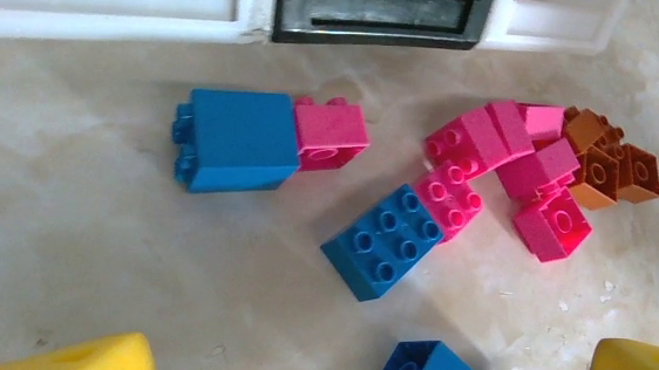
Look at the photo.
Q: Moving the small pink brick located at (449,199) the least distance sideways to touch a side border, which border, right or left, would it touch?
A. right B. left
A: A.
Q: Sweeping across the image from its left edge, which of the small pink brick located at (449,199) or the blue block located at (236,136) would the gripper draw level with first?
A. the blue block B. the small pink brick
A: A.
